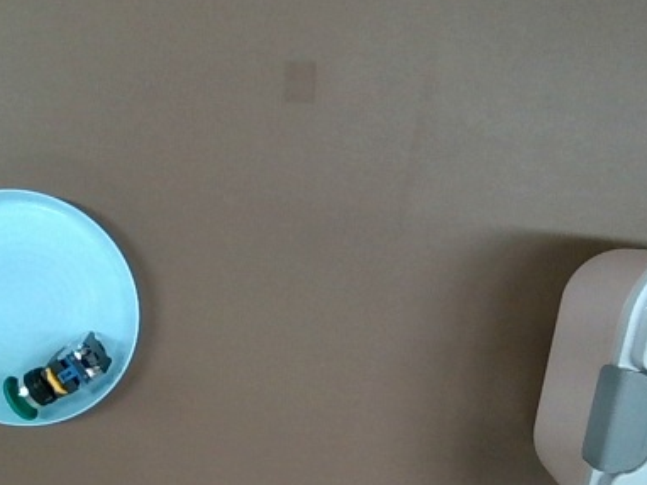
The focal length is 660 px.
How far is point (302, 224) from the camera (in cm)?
51.0
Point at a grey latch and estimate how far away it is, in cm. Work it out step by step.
Pixel: (629, 397)
Edges: (612, 473), (634, 371)
Span in pixels = sqrt((634 - 612)^2 + (473 - 371)^2) = 104 px
Real span ≈ 6.3 cm
Depth = focal length * real span / span in pixels = 660 * 6.3 / 104 = 40.0 cm
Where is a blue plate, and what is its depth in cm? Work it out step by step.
Pixel: (11, 273)
Edges: (17, 190), (17, 424)
Span in pixels = 424 - 190 = 234 px
Real span ≈ 18.2 cm
Depth = focal length * real span / span in pixels = 660 * 18.2 / 234 = 51.3 cm
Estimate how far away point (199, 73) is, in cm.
48.3
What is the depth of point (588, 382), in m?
0.42
